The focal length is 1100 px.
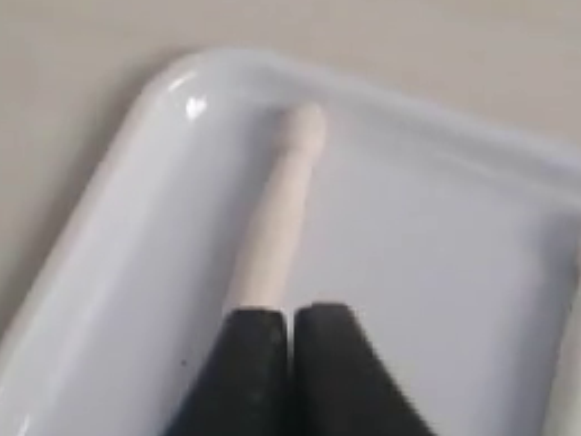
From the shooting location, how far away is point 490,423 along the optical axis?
294 mm

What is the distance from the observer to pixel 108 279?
12.28 inches

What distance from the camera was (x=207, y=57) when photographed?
34.3cm

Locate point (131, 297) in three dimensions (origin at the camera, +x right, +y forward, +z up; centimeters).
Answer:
(-4.4, 31.1, -2.2)

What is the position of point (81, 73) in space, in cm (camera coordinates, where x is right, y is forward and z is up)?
(-6.6, 34.7, 4.6)

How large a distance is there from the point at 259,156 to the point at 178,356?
0.214 ft

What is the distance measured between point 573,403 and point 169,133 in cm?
13.6

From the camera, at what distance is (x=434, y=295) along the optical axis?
1.019ft

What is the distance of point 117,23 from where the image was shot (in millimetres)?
356

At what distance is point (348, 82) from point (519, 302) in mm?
83

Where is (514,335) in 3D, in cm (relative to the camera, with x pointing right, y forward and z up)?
(6.0, 30.5, -3.1)

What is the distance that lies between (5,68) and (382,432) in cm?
28.2

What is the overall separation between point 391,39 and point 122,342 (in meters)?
0.129

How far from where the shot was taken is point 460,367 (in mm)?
301

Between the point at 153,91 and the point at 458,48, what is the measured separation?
0.098 meters

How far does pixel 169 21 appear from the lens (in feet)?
1.169

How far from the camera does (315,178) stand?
0.328 metres

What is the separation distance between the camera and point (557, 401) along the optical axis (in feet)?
0.966
